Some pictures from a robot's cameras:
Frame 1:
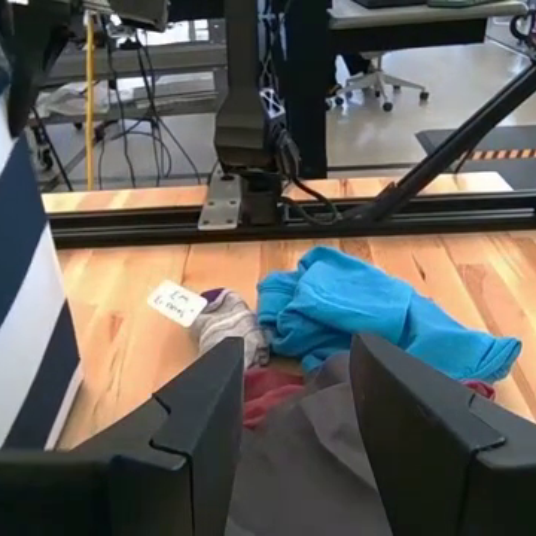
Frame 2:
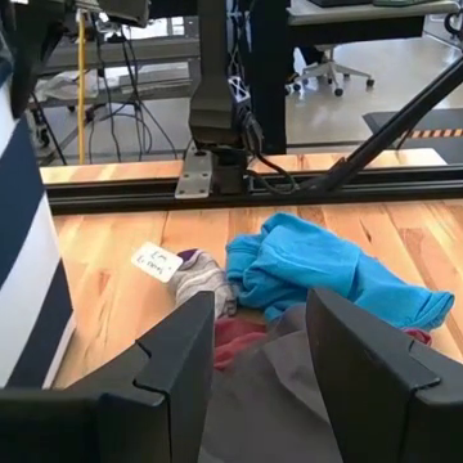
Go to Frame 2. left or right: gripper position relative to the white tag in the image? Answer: right
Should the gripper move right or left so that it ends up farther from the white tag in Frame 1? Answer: right
